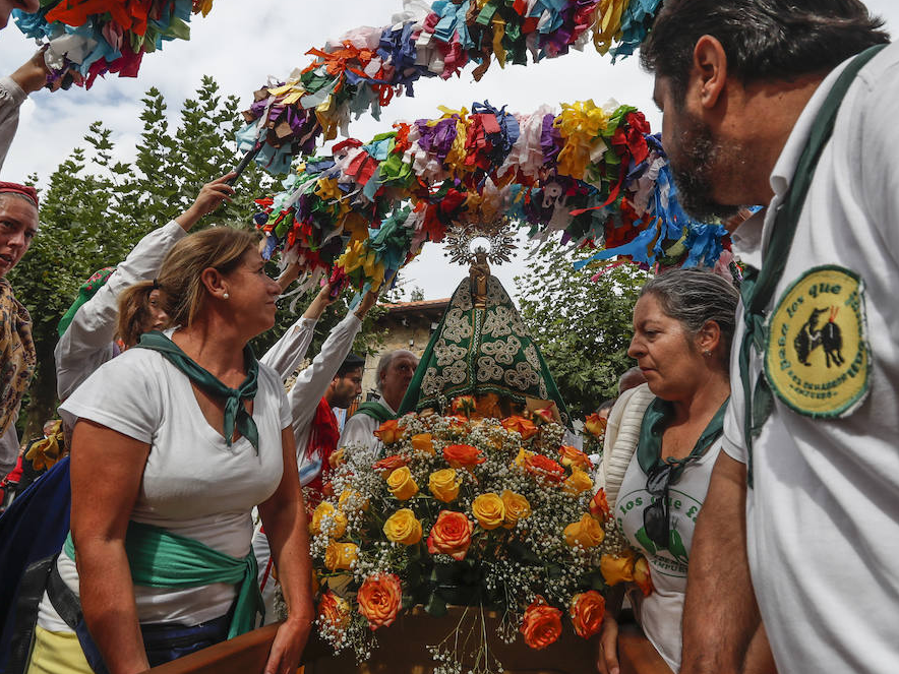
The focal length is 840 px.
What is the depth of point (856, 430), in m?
0.689
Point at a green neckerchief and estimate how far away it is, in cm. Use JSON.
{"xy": [778, 258], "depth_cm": 85.0}
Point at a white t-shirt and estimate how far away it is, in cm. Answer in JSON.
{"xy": [184, 472], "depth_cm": 146.6}
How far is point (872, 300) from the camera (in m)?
0.687
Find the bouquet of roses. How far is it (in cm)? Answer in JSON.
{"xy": [465, 538], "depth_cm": 171.3}
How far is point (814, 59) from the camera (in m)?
0.952
